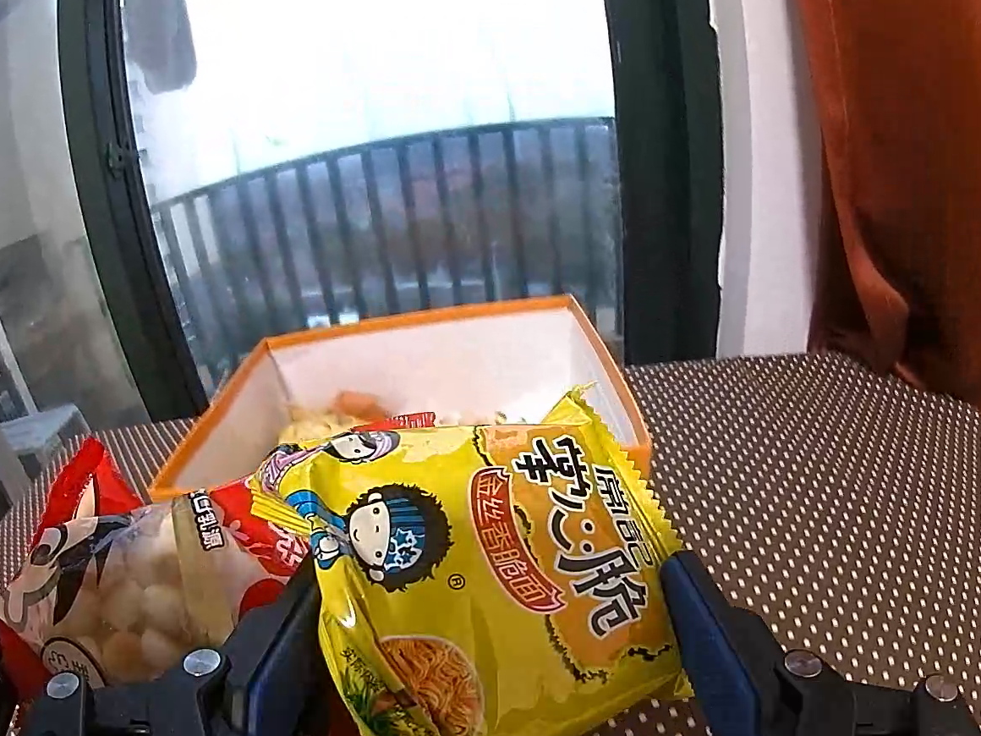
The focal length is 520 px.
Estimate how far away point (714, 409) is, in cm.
48.7
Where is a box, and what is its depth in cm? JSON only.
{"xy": [507, 356], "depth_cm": 47.9}
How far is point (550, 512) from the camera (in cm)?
10.7
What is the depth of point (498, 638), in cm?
9.0
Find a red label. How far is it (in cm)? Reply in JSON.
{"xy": [531, 589], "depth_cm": 9.7}
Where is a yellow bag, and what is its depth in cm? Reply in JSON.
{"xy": [494, 608], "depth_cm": 9.3}
